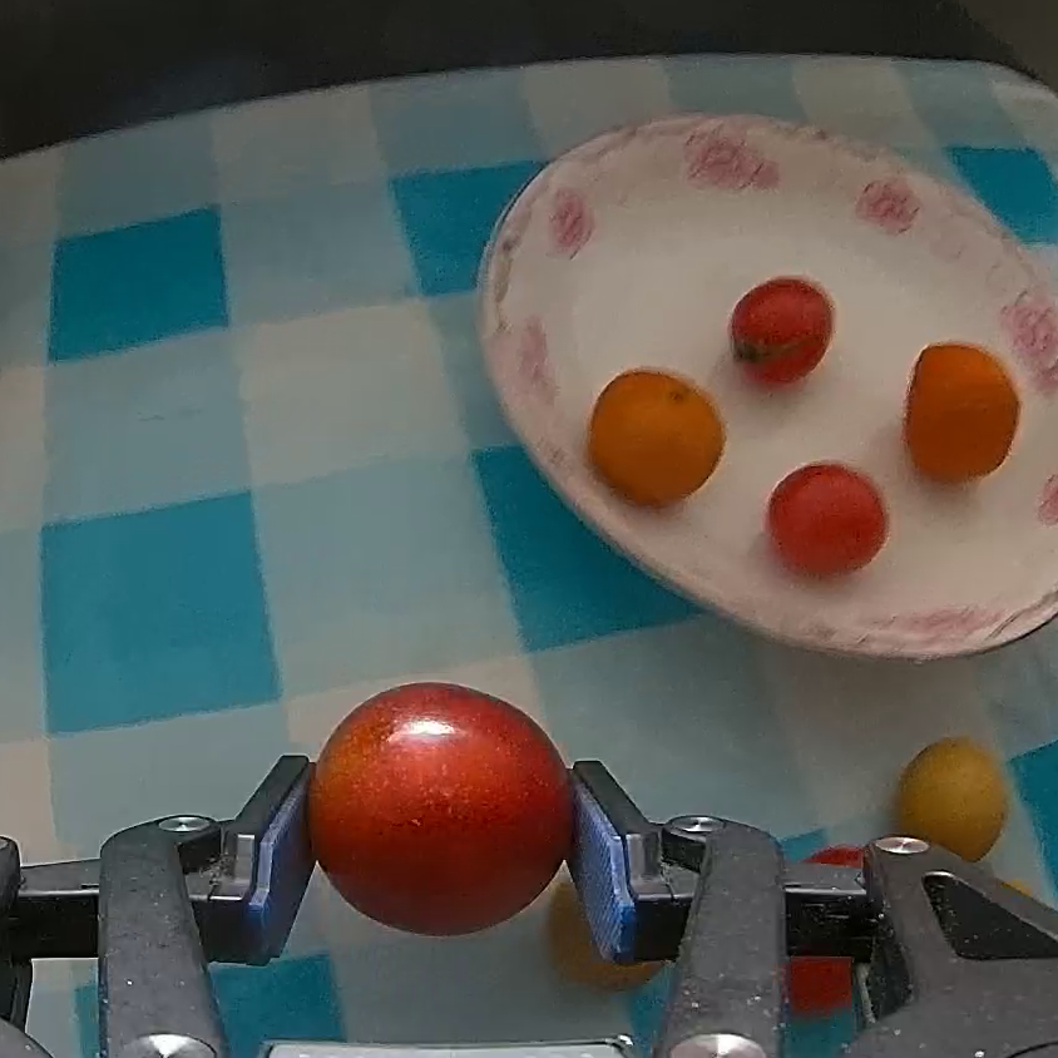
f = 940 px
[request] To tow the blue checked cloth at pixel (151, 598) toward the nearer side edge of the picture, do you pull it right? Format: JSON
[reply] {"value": "no"}
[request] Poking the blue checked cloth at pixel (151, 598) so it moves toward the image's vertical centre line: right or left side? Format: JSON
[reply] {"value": "left"}
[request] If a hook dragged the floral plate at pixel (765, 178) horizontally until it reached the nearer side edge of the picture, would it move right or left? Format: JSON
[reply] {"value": "right"}
